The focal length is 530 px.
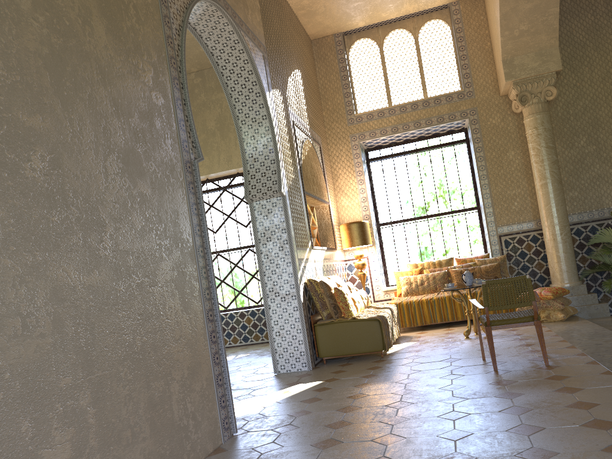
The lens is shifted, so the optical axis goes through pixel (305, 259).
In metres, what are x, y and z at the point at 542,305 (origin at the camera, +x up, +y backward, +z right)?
(-0.94, -10.69, 4.79)

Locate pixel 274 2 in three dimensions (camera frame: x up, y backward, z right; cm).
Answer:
(530, -1094, -66)

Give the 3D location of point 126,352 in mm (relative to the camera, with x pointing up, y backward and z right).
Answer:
(-747, -4240, -1439)

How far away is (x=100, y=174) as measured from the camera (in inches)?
169

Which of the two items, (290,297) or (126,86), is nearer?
(126,86)

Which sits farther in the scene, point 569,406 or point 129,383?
point 569,406

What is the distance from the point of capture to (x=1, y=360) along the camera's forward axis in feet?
10.1

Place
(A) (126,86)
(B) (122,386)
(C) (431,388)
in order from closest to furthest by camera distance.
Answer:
(B) (122,386)
(A) (126,86)
(C) (431,388)

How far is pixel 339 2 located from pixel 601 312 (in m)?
9.24

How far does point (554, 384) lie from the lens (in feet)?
19.5

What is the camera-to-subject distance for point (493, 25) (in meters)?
12.5

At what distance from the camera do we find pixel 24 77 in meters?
3.63

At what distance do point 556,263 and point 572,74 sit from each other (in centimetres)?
467

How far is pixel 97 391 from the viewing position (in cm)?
383

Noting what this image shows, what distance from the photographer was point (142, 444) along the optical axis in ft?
14.0

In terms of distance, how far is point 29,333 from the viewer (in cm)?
331

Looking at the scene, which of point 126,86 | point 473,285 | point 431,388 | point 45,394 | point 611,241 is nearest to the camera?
point 45,394

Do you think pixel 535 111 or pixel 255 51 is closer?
pixel 255 51

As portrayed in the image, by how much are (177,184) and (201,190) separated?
482 mm

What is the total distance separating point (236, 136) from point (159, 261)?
1059 centimetres

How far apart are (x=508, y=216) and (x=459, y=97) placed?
325cm

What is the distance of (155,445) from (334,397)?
9.95ft

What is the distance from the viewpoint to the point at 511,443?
4.35 m
